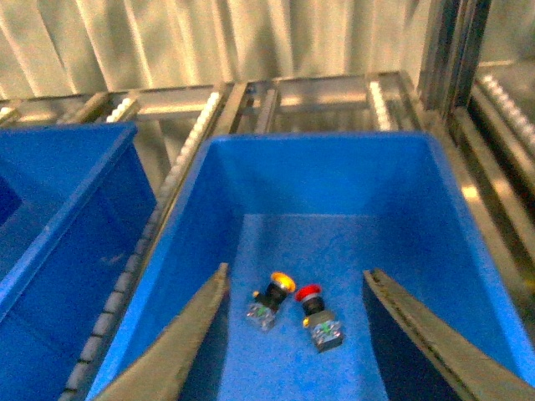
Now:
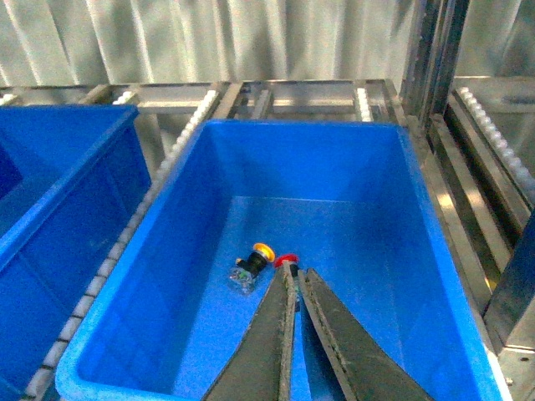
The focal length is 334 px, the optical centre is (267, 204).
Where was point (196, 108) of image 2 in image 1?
[199, 112]
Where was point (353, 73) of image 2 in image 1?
[364, 65]
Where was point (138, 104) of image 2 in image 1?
[138, 112]
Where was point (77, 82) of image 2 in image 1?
[74, 90]
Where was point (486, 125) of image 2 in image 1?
[516, 118]
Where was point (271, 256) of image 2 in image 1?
[291, 286]
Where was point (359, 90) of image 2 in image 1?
[372, 85]
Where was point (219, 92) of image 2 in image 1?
[223, 93]
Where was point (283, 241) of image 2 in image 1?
[302, 267]
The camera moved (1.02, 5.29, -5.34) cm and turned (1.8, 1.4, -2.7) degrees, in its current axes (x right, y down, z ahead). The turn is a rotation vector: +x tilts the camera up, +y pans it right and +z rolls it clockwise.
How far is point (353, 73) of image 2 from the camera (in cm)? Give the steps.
Same point in image 1: (364, 65)
Lens distortion: small
Corrected for the turn = (364, 65) rotated by (-1.8, -1.4, 2.7) degrees = (360, 82)
Disparity in y = 82 − 73 = 9 px, too small to triangulate
Depth ≈ 109.6 cm
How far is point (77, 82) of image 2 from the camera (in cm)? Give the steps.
Same point in image 1: (74, 90)
Lens distortion: small
Corrected for the turn = (74, 90) rotated by (-1.8, -1.4, 2.7) degrees = (70, 91)
Disparity in y = 91 − 82 = 9 px, too small to triangulate
Depth ≈ 119.6 cm
